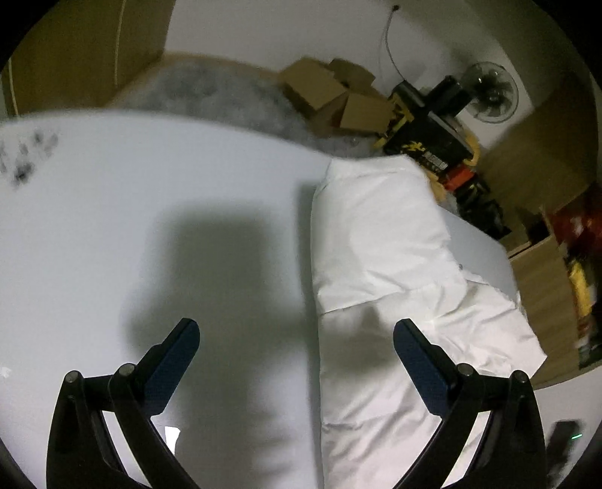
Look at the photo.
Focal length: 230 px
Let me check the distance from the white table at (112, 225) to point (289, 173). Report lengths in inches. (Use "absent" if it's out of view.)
7.6 inches.
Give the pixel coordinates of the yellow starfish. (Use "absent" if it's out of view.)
absent
